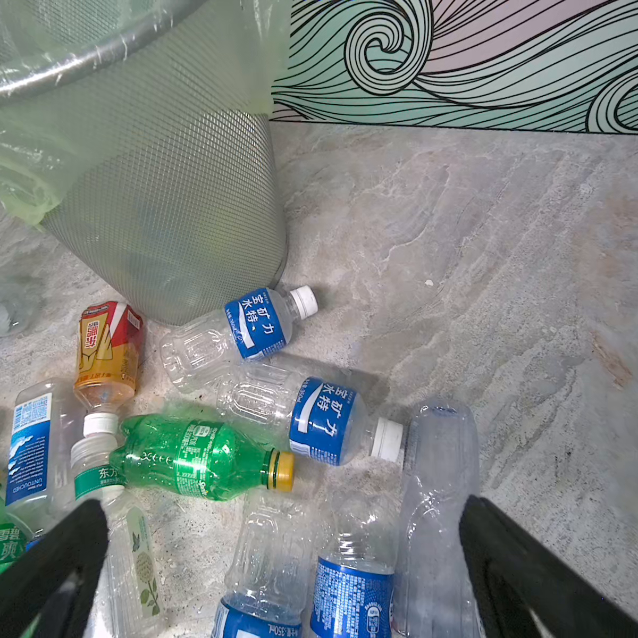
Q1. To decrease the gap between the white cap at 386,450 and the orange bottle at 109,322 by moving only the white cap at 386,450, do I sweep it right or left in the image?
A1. Left.

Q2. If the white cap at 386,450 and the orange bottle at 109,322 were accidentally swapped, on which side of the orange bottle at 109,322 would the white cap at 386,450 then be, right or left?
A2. Left.

